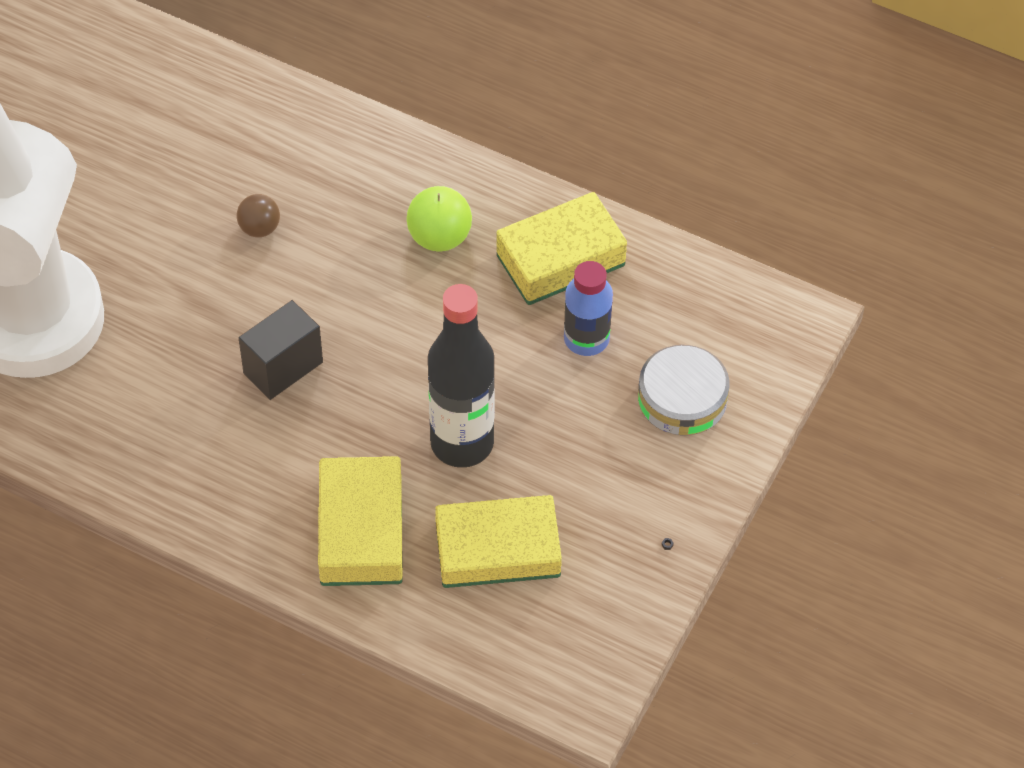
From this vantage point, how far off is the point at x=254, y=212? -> About 2.5m.
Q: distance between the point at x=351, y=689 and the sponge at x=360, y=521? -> About 0.8m.
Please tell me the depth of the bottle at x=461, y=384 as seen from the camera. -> About 2.3m.
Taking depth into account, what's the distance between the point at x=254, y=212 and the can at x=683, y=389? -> About 0.5m.
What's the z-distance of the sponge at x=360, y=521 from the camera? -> About 2.3m.
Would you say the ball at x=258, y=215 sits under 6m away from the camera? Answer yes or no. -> Yes.
